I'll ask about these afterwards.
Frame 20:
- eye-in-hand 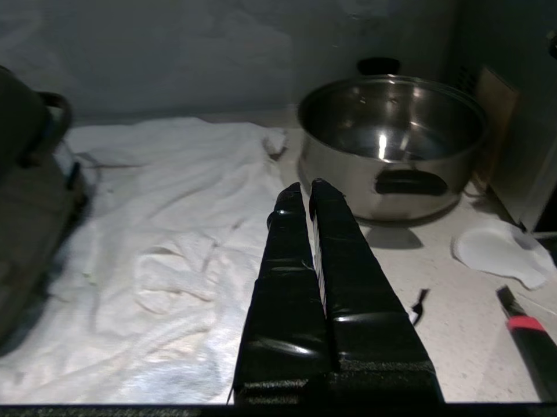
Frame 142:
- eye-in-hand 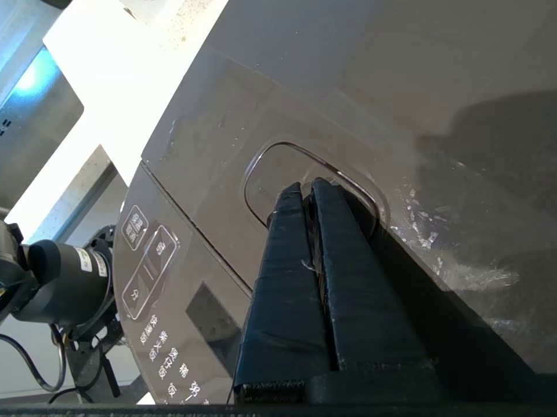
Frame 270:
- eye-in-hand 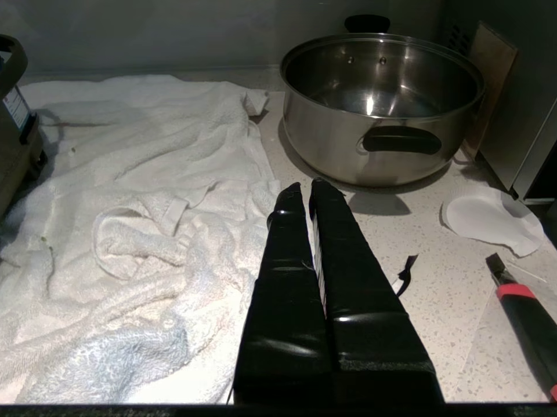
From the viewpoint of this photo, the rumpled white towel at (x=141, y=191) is 45.8 centimetres away.
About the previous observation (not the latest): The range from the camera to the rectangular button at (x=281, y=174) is 16.6 centimetres.
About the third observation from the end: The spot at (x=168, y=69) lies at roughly 68.0 centimetres from the camera.
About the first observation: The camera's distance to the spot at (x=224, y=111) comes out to 72.8 centimetres.
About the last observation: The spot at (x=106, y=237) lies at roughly 39.5 centimetres from the camera.
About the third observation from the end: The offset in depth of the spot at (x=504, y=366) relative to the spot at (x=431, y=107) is -22.2 centimetres.
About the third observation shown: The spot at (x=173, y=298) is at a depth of 33.2 centimetres.
